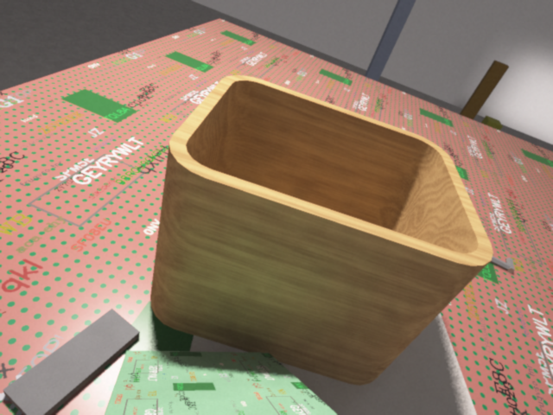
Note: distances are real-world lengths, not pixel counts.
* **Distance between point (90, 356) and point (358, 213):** 25.2 centimeters
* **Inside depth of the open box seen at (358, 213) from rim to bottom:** 13.0 centimeters
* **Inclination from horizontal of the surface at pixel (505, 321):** 0°
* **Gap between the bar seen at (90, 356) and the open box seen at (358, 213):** 1.8 centimeters
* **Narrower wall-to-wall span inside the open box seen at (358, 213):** 13.9 centimeters
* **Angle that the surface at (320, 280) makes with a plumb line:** 0°
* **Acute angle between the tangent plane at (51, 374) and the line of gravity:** 90°
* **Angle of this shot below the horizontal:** 37°
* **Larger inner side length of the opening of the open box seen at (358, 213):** 17.5 centimeters
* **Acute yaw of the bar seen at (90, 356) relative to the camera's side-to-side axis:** 58°
